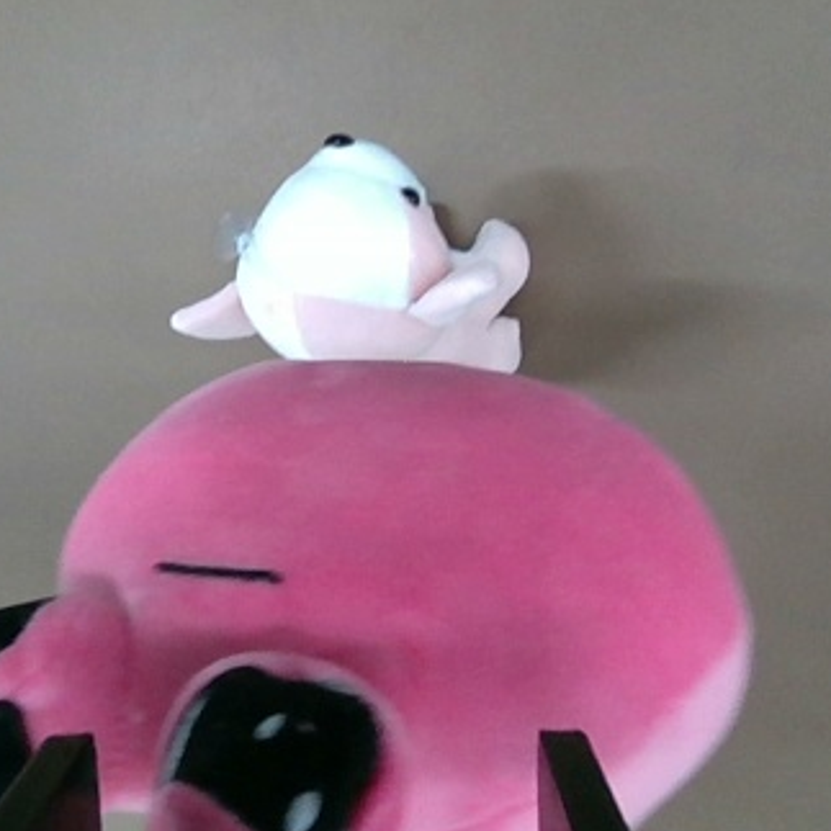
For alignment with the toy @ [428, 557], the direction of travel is right.
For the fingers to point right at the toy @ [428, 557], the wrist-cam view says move up.
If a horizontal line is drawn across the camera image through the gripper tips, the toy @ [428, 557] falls above it.
